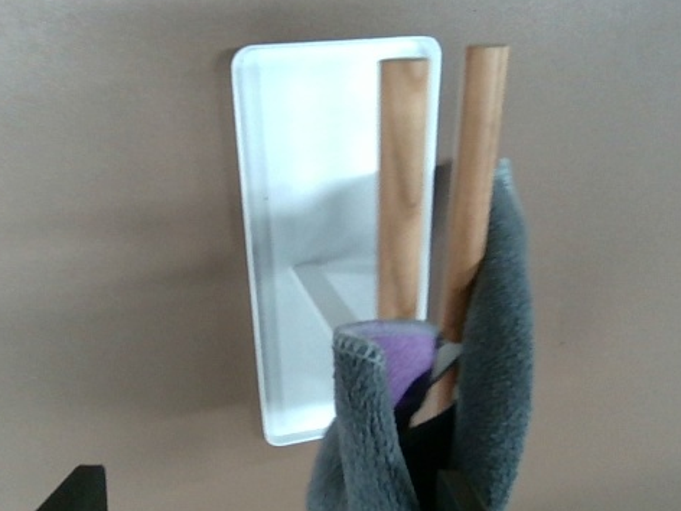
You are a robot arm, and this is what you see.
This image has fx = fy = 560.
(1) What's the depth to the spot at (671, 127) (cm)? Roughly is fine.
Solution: 36
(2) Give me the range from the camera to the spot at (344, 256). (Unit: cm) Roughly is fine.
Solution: 33
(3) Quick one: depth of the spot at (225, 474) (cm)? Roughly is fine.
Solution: 36
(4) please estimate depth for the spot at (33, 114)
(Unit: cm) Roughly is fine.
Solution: 26
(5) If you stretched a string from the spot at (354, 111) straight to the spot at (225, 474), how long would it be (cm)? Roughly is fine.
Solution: 25
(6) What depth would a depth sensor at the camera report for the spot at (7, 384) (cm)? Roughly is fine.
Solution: 30
